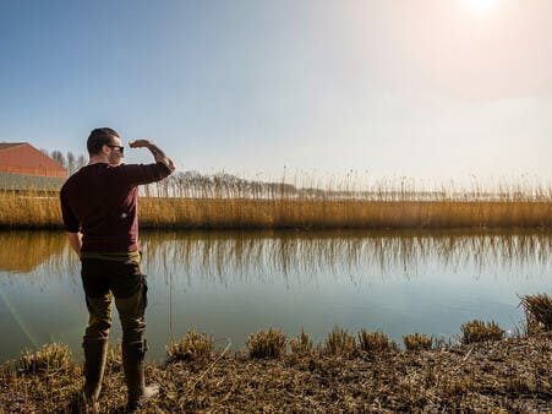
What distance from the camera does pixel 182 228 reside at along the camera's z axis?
12.9 meters

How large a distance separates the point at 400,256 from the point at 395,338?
4843mm

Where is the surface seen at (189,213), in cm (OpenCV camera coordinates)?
(-257, 20, 1282)

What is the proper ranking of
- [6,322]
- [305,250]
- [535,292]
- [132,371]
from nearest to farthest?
[132,371] → [6,322] → [535,292] → [305,250]

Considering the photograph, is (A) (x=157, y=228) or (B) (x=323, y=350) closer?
(B) (x=323, y=350)

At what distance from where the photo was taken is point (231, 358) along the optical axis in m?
2.92

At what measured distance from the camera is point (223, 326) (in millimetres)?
3954

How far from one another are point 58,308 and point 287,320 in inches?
95.5

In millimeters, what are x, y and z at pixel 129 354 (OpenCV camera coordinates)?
(-726, 729, 2146)

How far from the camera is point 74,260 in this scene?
7.47 m

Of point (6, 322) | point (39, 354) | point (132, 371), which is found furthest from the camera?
point (6, 322)

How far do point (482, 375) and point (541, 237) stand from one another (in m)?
10.8

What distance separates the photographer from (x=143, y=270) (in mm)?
6800

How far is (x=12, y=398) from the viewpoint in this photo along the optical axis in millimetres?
2267

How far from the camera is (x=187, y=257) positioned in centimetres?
787

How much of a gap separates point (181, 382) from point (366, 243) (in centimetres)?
817

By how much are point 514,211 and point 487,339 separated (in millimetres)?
12548

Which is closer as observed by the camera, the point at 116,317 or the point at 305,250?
the point at 116,317

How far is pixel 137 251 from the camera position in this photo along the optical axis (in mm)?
2179

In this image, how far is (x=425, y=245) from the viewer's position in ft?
32.3

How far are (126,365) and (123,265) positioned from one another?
51 centimetres

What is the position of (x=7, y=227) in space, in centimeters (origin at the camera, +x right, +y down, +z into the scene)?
(-745, 56, 1209)

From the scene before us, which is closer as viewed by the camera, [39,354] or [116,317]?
[39,354]
